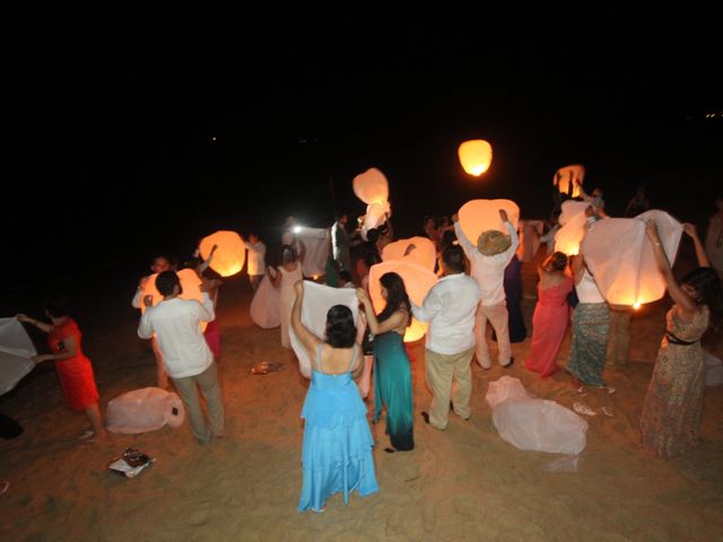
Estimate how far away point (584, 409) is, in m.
4.52
